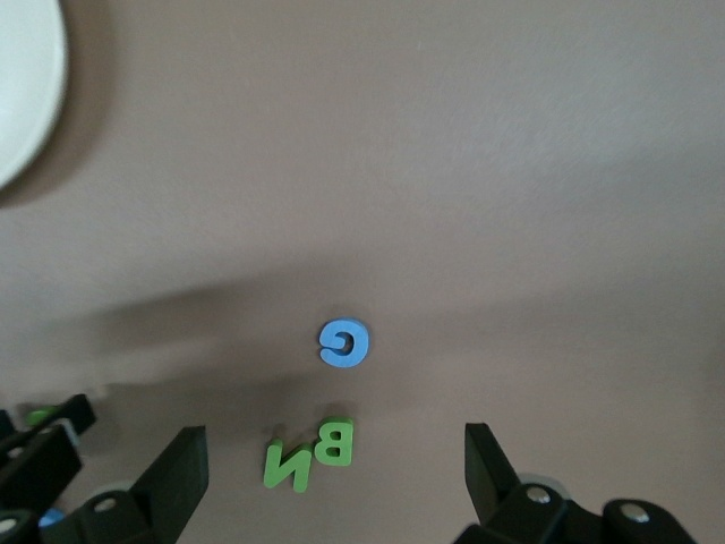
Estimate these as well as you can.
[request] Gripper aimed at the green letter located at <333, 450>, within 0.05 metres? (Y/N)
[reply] N.
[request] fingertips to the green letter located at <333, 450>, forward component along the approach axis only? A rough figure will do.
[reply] Around 0.13 metres.
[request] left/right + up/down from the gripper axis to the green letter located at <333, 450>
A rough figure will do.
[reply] Left by 0.01 metres, down by 0.08 metres.
